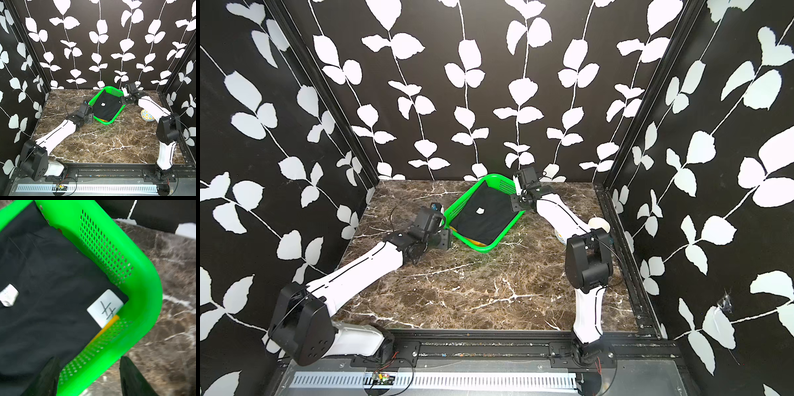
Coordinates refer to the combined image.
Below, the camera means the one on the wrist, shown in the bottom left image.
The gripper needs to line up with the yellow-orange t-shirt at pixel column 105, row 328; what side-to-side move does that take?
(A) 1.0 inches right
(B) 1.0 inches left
(A)
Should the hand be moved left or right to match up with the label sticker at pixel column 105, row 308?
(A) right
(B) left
(A)
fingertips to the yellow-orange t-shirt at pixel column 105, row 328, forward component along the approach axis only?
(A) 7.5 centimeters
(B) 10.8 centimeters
(A)
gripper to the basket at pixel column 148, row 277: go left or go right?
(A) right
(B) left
(A)
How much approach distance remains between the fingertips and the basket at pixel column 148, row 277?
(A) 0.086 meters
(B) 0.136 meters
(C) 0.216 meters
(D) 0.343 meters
(A)
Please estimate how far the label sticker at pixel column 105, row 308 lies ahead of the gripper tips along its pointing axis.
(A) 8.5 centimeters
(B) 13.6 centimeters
(A)
